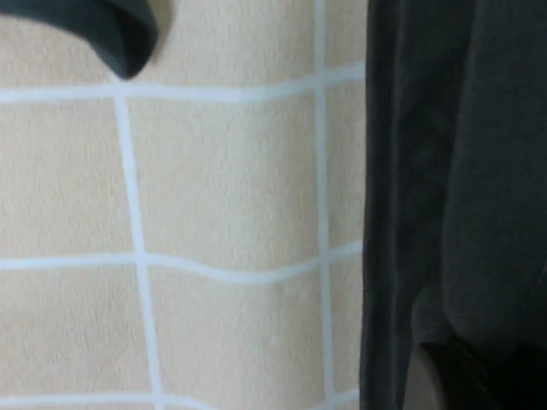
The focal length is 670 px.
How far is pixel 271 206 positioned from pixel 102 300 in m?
0.048

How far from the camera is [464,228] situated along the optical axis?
0.338 ft

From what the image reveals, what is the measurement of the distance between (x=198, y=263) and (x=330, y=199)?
0.032 meters

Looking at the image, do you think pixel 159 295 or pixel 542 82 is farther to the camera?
pixel 159 295

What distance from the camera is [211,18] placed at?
0.126m

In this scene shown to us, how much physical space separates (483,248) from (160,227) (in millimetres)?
70

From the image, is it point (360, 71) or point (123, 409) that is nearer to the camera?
point (360, 71)

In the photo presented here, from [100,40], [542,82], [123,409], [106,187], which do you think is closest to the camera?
[542,82]

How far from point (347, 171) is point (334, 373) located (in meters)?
0.050

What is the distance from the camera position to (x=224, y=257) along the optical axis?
0.144 metres

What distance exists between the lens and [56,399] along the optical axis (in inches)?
6.48

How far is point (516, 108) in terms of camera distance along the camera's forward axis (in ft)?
0.321

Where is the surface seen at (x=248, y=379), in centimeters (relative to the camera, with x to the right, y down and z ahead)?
(-0.6, 4.1, 15.8)

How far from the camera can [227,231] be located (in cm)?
14.1

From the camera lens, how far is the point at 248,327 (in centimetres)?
15.1

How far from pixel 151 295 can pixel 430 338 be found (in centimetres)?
6.7

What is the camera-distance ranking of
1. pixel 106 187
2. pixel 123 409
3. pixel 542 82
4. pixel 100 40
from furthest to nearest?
pixel 123 409 → pixel 106 187 → pixel 100 40 → pixel 542 82

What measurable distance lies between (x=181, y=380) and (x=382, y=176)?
70mm

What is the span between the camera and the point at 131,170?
5.56 inches

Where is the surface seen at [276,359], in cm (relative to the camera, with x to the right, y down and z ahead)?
(0.1, 3.6, 15.5)

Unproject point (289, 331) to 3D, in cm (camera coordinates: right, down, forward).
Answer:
(0.4, 2.9, 15.2)

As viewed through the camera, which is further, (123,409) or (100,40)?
(123,409)

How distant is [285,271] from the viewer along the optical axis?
145mm
